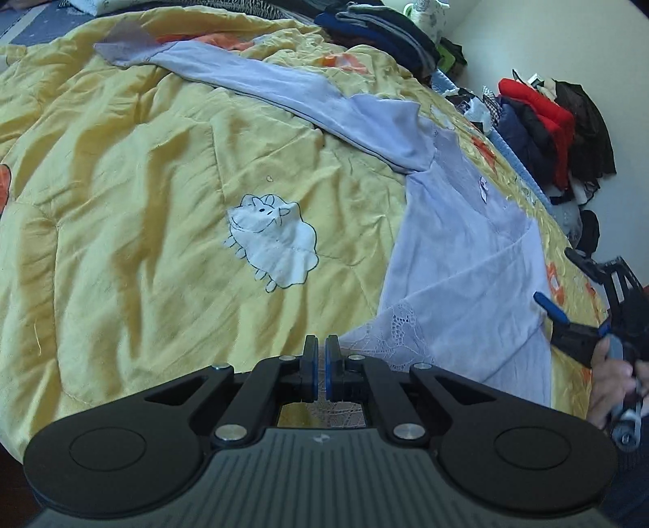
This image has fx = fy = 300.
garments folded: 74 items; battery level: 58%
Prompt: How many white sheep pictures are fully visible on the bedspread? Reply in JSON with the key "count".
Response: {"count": 1}

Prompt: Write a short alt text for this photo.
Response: A gripper reaches over a yellow bedspread with a pale long-sleeved garment laid out on it.

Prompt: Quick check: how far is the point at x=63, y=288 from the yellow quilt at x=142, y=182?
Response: 7.9 cm.

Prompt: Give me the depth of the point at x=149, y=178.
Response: 16.2 cm.

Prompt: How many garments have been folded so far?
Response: 74 items

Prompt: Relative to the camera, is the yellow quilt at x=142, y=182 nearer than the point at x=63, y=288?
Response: Nope.

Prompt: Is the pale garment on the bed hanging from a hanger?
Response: No, it's lying flat.

